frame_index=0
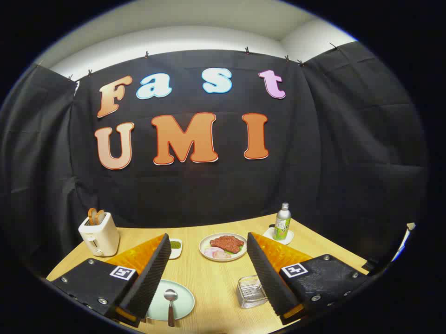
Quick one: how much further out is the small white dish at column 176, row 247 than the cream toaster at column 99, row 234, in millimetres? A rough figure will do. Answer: 161
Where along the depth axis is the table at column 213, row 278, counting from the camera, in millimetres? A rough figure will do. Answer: 356
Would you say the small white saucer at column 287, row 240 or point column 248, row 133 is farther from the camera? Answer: point column 248, row 133
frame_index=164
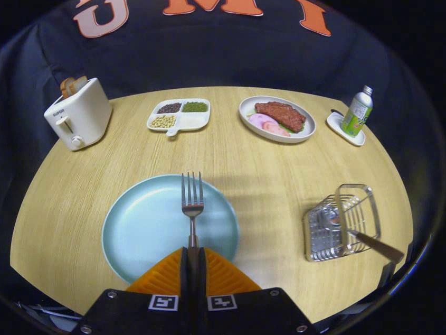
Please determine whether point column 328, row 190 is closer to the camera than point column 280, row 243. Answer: no
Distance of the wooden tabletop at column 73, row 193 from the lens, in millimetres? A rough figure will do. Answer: 260
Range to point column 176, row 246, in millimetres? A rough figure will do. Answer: 214
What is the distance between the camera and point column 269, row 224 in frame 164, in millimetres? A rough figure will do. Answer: 248
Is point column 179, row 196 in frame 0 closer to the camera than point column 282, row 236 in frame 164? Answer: no
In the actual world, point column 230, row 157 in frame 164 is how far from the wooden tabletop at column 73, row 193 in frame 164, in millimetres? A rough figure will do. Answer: 346
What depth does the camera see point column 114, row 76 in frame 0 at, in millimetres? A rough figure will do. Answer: 696
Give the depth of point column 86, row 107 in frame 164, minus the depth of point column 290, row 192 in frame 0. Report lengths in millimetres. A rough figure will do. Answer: -682
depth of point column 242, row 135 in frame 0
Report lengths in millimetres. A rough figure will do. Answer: 888
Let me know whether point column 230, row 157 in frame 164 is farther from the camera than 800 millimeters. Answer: no
